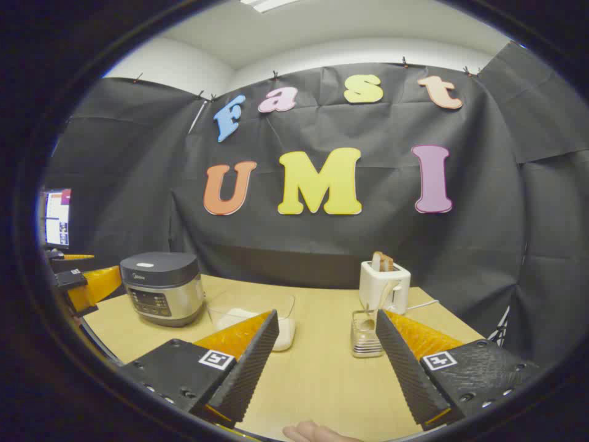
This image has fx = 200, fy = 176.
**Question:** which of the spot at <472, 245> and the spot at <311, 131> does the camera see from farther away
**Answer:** spot at <311, 131>

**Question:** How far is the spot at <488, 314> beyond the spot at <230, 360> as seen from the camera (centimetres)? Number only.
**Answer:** 37.3

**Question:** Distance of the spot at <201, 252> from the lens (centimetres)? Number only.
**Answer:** 101.3

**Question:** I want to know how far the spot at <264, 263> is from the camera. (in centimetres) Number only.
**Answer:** 87.4

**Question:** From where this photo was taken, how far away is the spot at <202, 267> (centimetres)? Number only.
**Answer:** 103.1

